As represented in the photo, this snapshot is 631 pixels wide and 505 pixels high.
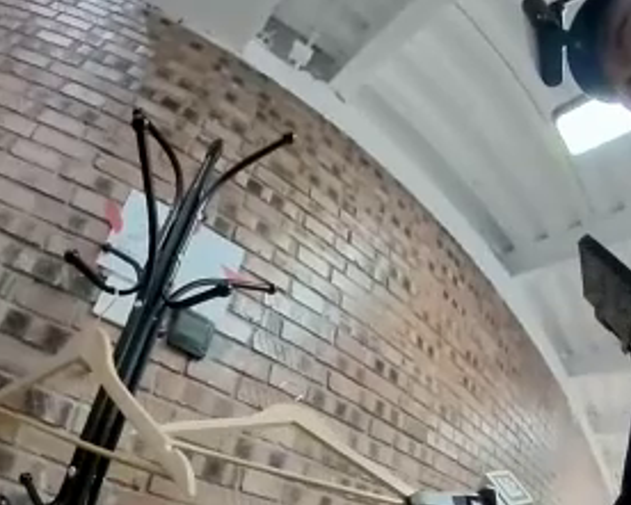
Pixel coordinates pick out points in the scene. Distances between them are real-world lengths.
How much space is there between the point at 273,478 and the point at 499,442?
4.309ft

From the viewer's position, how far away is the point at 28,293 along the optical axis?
48.4cm

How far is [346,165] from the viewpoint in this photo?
1.377 m

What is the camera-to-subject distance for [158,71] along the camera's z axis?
98.6cm

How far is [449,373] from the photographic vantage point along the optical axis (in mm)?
1312

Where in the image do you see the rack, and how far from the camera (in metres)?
(147, 321), 0.433 metres

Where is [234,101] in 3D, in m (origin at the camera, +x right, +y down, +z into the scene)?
(-0.228, -0.491, 1.129)

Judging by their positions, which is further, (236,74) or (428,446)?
(236,74)

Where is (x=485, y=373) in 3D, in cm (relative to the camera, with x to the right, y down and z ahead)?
(79.7, 48.6, 155.4)

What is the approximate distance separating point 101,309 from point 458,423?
129.9cm

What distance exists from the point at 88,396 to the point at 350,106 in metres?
1.588

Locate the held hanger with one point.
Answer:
[298, 437]

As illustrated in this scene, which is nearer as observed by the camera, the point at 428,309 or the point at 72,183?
the point at 72,183

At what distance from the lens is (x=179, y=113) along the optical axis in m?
0.949

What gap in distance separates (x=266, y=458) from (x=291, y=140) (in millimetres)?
632

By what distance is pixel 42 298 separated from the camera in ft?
1.632

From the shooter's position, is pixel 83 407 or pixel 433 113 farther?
pixel 433 113

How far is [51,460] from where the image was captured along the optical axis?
14.86 inches

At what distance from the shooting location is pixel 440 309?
4.682ft
